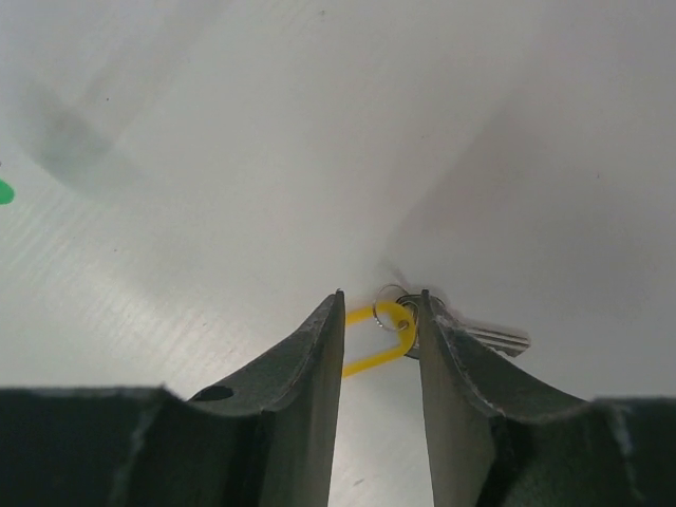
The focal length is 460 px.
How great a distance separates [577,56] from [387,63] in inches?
2.87

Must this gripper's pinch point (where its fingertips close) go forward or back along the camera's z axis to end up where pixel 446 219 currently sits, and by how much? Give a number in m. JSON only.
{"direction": "forward", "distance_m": 0.023}

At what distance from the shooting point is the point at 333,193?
0.579 feet

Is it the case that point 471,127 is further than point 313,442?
Yes

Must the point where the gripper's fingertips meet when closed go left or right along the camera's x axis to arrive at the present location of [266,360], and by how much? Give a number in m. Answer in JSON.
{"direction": "left", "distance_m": 0.028}

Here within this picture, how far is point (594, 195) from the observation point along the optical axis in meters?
0.16

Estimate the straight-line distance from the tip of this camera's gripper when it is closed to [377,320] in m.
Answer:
0.03

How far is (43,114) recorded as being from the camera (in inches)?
7.49

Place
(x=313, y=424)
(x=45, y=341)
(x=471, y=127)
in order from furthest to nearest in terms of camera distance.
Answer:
(x=45, y=341) → (x=471, y=127) → (x=313, y=424)

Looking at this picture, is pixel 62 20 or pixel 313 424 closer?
pixel 313 424

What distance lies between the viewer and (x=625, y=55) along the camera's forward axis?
162mm

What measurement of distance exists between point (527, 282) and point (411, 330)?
0.05 metres

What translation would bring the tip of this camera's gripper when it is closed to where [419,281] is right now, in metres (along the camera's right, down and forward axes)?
(0.017, -0.006, 0.024)

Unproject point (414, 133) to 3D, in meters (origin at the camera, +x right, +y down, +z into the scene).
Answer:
(0.030, -0.046, 0.172)

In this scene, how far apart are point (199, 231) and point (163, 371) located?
0.06 m

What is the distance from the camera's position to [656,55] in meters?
0.16

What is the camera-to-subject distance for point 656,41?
161mm

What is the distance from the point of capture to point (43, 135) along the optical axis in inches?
7.49

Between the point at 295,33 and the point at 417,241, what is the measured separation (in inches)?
3.67

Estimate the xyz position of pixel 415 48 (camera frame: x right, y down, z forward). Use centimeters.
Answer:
(3.0, -7.9, 17.2)

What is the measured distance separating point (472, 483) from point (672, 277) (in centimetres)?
15.0

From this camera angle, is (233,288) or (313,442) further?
(233,288)

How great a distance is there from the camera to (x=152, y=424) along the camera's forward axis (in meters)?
0.03

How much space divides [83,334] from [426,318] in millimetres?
141

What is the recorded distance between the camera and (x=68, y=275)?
190 mm

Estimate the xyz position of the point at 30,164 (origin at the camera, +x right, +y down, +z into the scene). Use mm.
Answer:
(-120, -35, 191)

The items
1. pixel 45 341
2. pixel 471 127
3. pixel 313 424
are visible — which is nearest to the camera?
pixel 313 424
